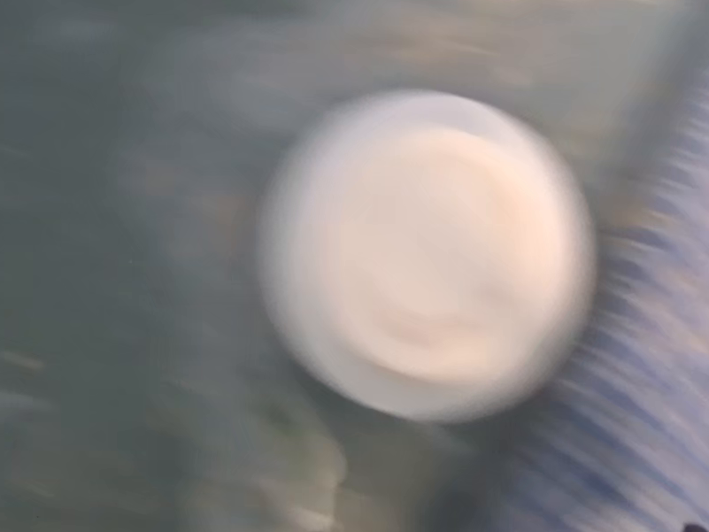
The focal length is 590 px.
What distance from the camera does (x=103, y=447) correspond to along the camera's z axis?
11.4 centimetres

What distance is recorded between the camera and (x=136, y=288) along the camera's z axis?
4.34 inches

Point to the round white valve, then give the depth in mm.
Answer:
(428, 256), 112 mm

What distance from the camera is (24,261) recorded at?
108mm

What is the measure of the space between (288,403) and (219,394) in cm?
1.2

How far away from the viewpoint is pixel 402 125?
0.109 m

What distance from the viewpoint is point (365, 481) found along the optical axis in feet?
0.389

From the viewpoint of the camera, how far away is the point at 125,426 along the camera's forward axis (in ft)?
0.372

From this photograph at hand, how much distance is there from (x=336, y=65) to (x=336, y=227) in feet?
0.091

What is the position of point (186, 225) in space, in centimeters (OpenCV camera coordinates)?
(-2.6, -0.7, 10.9)

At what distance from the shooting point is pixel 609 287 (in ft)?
0.390

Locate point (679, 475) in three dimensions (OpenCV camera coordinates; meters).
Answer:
(0.072, 0.044, 0.126)

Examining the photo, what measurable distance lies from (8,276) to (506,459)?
0.295ft

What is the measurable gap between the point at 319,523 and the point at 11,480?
47 mm

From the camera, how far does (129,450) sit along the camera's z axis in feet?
0.375
